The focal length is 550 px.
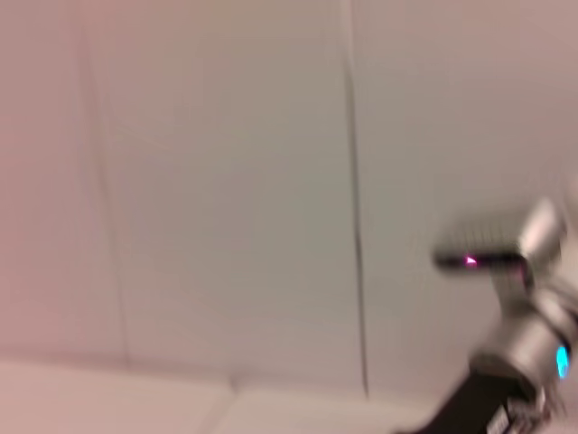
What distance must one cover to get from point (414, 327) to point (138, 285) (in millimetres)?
428

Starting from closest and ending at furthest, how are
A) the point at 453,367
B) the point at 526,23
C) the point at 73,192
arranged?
the point at 526,23 → the point at 453,367 → the point at 73,192

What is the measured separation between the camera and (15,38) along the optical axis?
2.744ft

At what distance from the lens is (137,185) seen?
840 millimetres

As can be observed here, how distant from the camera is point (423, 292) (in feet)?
2.461

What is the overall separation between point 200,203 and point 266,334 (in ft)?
0.724

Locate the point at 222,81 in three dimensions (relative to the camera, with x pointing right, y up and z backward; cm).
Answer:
(-8.5, 19.4, -77.1)

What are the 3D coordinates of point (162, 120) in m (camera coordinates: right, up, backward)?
(-0.177, 0.147, -0.808)

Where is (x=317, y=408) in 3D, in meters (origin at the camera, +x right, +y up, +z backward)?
(0.047, -0.262, -0.773)

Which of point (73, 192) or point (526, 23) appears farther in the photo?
point (73, 192)

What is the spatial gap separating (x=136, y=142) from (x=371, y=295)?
41.1 centimetres

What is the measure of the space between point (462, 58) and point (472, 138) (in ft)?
0.326

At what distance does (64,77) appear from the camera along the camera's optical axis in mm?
832

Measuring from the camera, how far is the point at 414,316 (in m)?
0.759

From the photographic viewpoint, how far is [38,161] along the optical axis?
87.5 centimetres

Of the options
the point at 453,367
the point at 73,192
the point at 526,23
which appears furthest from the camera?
the point at 73,192

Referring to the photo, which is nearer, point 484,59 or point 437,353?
point 484,59

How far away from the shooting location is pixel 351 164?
745 millimetres

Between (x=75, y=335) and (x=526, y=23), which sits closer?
(x=526, y=23)

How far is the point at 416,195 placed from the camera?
728 millimetres

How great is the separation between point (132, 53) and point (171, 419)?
20.38 inches

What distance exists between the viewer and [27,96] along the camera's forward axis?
854mm

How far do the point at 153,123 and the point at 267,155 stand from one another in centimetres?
18.0
